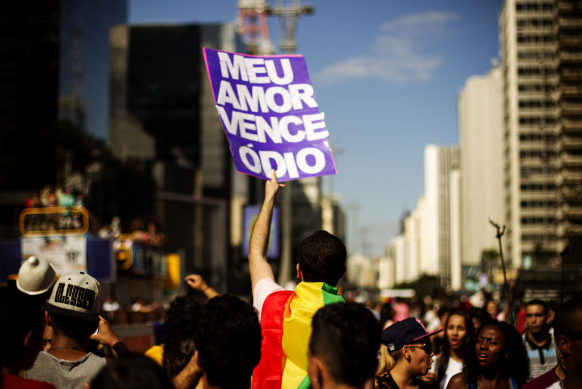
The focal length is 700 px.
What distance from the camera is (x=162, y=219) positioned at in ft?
236

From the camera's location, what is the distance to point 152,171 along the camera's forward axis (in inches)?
2859

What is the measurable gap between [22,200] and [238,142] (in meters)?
49.6

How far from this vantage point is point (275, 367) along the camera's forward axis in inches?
151

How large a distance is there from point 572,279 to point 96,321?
12.3 meters

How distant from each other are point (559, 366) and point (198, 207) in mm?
74973

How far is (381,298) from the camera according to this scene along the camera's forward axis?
5338cm

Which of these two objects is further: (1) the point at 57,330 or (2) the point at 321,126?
(2) the point at 321,126

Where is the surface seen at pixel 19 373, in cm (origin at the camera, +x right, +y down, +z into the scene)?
(-132, 87, 342)

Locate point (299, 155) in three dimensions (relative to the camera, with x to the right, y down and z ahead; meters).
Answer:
(0.06, -0.28, 5.15)

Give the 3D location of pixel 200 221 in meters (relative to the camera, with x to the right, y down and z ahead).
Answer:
(-10.05, 2.96, 77.81)

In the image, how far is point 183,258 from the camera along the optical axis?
2825 inches

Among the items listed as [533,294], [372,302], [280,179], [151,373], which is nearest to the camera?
[151,373]

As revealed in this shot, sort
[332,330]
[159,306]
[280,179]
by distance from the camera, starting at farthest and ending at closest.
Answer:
[159,306], [280,179], [332,330]

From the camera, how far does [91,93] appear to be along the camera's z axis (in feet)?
214

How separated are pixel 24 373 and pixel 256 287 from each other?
1.32 metres

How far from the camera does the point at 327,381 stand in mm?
2664

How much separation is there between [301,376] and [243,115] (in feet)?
7.30

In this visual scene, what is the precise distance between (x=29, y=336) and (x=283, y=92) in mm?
2872

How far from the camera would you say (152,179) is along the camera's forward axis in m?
65.2

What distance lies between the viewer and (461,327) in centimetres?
651

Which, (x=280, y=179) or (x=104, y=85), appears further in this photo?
(x=104, y=85)

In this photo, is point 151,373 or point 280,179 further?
point 280,179
